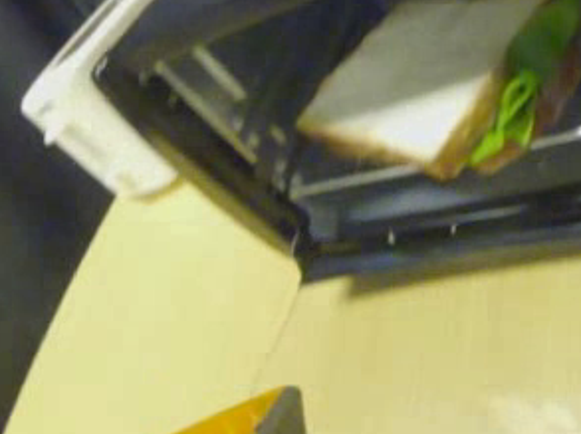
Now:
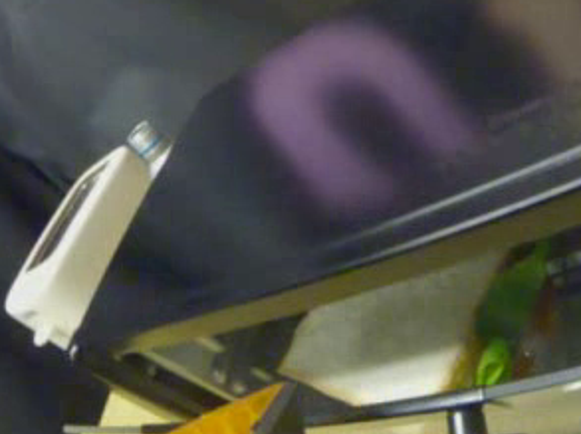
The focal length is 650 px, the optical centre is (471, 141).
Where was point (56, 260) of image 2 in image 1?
[80, 56]
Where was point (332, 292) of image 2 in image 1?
out of view
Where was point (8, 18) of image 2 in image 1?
out of view
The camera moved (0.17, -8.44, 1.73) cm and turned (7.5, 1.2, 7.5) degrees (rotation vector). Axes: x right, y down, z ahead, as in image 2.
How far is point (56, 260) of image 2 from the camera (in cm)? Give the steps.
Same point in image 1: (80, 56)
Lens distortion: too large to triangulate
Estimated depth ≈ 45.2 cm
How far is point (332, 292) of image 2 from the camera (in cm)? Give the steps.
Same point in image 1: out of view, so can't triangulate
Estimated depth ≈ 17.6 cm
